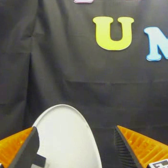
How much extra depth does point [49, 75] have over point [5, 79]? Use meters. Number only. 0.189
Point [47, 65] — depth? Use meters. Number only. 1.154
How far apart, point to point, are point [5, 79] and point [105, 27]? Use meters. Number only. 0.900
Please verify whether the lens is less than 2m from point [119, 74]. Yes
